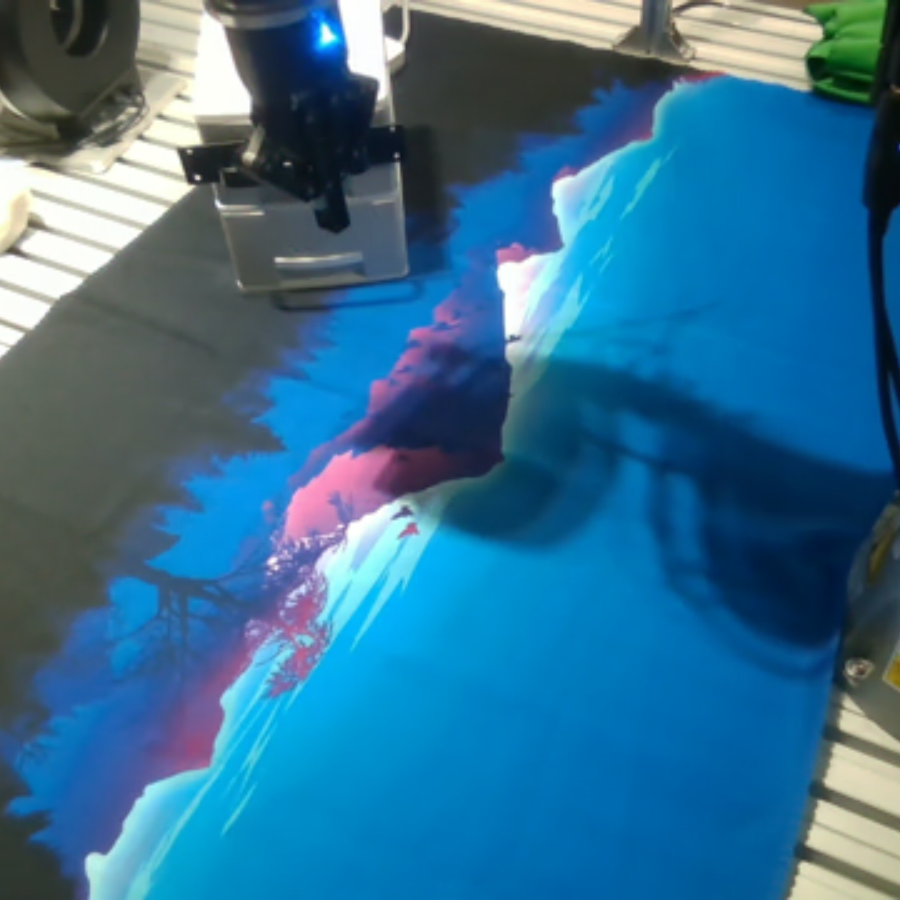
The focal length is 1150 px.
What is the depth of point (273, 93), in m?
0.719
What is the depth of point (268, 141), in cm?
74.4
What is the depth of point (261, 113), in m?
0.739
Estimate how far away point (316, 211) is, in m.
0.811
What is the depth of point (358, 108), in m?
0.798
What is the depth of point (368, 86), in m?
0.792
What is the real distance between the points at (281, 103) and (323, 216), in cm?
10.1
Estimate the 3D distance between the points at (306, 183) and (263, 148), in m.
0.049
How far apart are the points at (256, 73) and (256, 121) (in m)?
0.037
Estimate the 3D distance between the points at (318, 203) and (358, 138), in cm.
5.3
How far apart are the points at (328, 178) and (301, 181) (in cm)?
2.8
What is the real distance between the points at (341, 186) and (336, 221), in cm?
2.5
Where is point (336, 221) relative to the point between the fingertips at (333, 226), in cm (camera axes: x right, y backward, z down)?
0.4, 1.6, 0.0
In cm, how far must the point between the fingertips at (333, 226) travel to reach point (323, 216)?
2.4
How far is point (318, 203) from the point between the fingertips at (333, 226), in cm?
3.5
